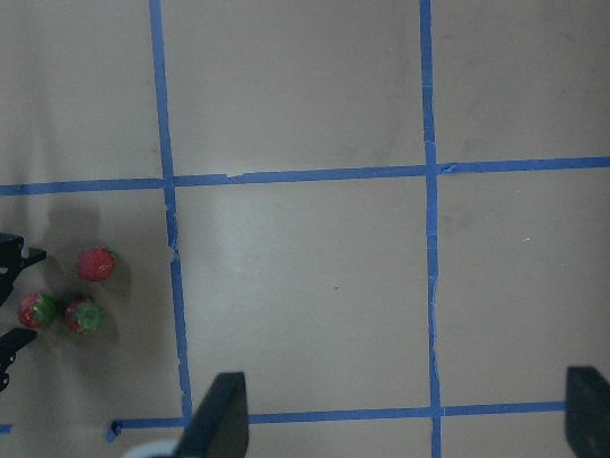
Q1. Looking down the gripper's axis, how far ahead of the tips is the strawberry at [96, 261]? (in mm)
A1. 299 mm

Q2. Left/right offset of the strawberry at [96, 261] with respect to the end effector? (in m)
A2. 0.252 m left

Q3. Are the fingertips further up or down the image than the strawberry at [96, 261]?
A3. down

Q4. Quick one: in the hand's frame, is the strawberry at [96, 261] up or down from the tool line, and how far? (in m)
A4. 0.034 m down

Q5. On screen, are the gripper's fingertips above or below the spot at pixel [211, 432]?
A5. above

